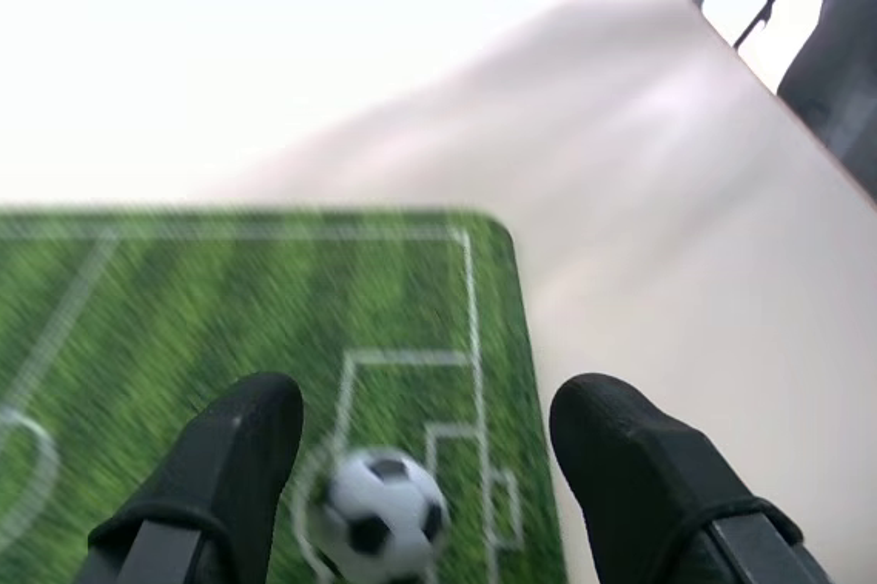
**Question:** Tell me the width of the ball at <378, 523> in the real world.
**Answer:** 22 mm

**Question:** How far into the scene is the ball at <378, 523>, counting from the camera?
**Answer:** 99 mm

